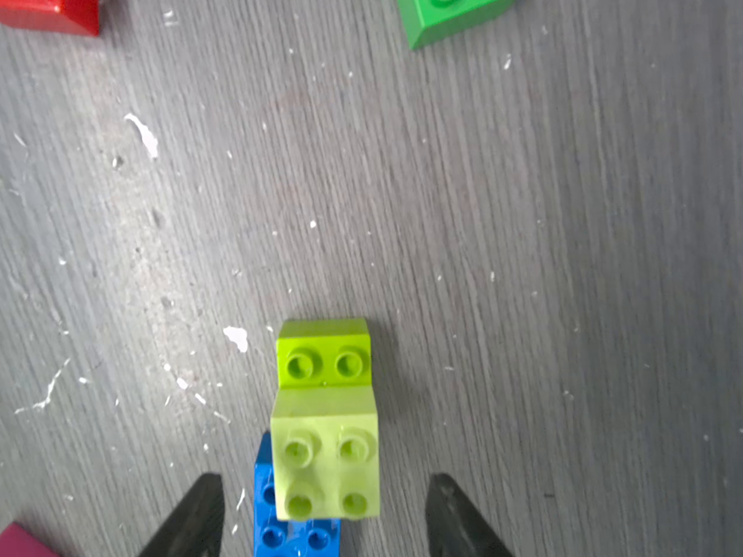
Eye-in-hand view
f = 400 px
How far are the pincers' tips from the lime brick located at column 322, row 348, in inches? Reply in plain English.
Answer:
Straight-line range from the fingertips to the lime brick located at column 322, row 348: 1.7 in.
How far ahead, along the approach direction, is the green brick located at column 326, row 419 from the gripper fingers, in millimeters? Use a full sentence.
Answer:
Moving straight along its axis, the tool tip reaches the level of the green brick located at column 326, row 419 after 20 mm.
